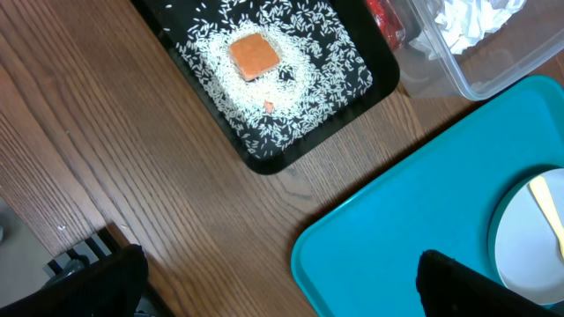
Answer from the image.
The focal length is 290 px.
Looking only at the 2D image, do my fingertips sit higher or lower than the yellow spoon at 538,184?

The fingertips are lower in the 2D image.

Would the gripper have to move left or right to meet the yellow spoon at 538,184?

Should be right.

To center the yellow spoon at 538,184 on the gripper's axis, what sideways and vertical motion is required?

Move 338 millimeters right and 123 millimeters down.

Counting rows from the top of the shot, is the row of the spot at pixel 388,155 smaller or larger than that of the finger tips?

The row number is smaller for the spot at pixel 388,155.

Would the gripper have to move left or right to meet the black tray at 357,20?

Should be right.

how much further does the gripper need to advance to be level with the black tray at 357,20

265 millimeters or so.

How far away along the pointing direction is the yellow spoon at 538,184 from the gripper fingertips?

253 millimeters forward.

